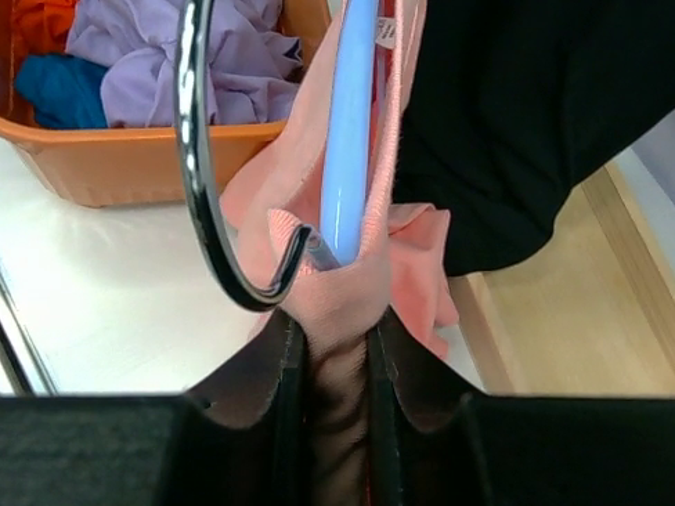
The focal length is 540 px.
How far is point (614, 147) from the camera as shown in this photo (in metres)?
0.49

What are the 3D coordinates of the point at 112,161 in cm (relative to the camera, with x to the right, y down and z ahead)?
(-16.2, -6.6, 38.9)

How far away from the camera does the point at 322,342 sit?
112mm

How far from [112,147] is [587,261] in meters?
0.51

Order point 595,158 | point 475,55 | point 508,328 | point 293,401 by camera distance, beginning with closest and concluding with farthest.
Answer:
point 293,401 → point 475,55 → point 595,158 → point 508,328

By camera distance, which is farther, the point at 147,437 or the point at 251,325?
the point at 251,325

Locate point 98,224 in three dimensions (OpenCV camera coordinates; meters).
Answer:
(-0.221, -0.026, 0.501)

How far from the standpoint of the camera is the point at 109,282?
19.19 inches

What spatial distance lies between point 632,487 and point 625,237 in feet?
2.14

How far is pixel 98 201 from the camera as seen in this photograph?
1.543 ft

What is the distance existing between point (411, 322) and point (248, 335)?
151 mm

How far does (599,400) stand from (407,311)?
1.417ft

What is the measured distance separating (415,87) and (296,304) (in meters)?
0.39

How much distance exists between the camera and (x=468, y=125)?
493mm

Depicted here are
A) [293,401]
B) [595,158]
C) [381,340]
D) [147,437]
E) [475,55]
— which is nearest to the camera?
[147,437]

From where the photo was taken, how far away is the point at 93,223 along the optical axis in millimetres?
500

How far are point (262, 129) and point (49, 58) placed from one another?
0.23 metres

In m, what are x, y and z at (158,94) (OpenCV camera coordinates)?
(-0.122, -0.108, 0.366)

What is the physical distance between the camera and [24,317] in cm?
46.3

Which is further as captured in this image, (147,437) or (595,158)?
(595,158)

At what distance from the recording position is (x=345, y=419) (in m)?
0.11

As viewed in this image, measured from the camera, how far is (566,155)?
0.49 metres

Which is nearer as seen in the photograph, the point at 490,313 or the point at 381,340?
the point at 381,340
